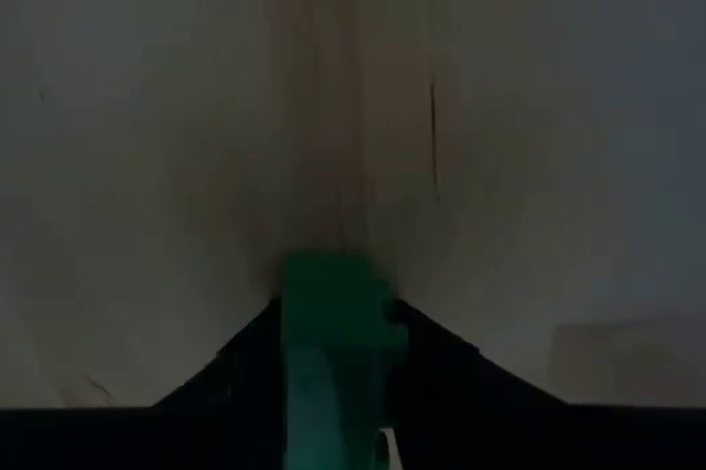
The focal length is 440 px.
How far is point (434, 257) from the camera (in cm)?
9.6
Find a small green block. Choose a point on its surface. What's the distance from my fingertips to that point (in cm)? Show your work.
Where the fingertips would meet: at (337, 317), depth ≈ 10.9 cm
Small green block: at (330, 322), depth ≈ 8.1 cm
Forward = object depth − fingertip depth = 8.1 − 10.9 = -2.8 cm
Right of the fingertips ≈ -0.4 cm
Down from the fingertips ≈ -0.4 cm
Straight-line distance = √(forward² + right² + down²) = √((-2.8)² + (-0.4)² + (-0.4)²) = 2.9 cm
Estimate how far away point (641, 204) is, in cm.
8.8
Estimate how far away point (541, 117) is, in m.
0.08
